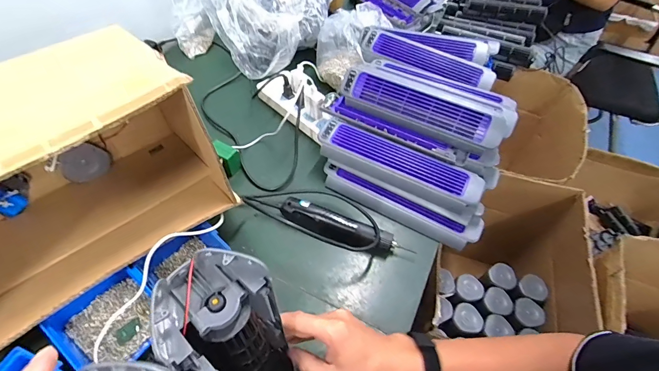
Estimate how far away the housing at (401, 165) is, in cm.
63.2
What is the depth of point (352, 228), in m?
0.56
